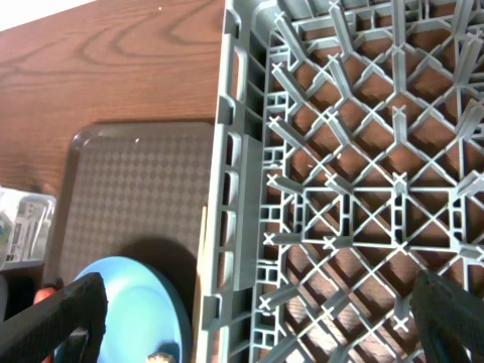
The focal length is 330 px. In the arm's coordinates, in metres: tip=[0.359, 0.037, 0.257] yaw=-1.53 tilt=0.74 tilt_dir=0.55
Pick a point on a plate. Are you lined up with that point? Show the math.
Plate: pixel (147, 321)
Spot straight below the gripper: (365, 263)
Gap right in the picture ≈ -0.276 m
Gap up in the picture ≈ -0.081 m
Picture right, in the arm's axes = (cos(yaw), sin(yaw)) = (cos(-1.53), sin(-1.53)) = (0.041, -0.999)
Picture up, in the arm's axes = (-sin(yaw), cos(yaw)) = (0.999, 0.041)
Move = gap right × picture right + gap up × picture up = -0.276 × (0.041, -0.999) + (-0.081) × (0.999, 0.041) = (-0.092, 0.272) m
Target = tip + move = (0.359, 0.037) + (-0.092, 0.272) = (0.267, 0.309) m
Length of the move = √((-0.092)² + 0.272²) = 0.287 m
Lined up (within 0.02 m)? 0.287 ≥ 0.02, so no
